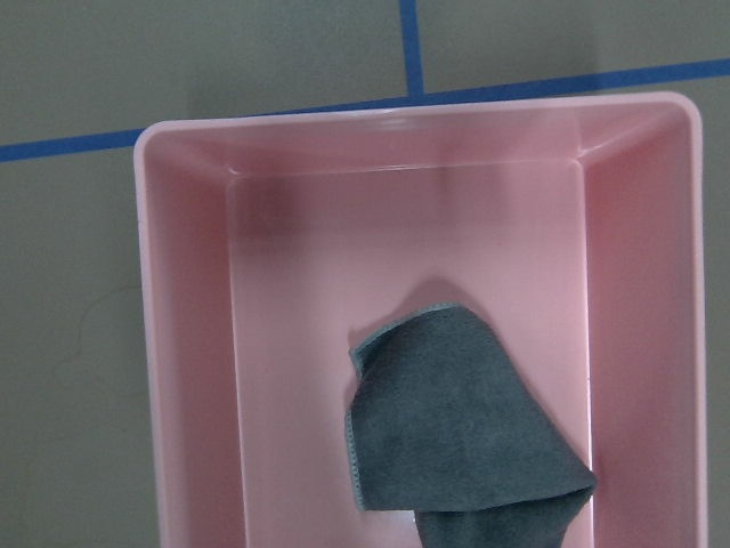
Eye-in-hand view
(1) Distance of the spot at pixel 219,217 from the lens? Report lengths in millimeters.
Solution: Depth: 321 mm.
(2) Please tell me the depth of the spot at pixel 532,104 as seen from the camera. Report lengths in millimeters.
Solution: Approximately 228 mm.
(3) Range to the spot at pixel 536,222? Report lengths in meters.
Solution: That's 0.329 m.
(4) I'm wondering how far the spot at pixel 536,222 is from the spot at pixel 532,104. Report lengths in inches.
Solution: Around 4.5 in, point to point.
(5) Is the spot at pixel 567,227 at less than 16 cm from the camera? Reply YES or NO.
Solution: NO
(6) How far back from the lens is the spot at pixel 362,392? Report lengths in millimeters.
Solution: It's 320 mm away.
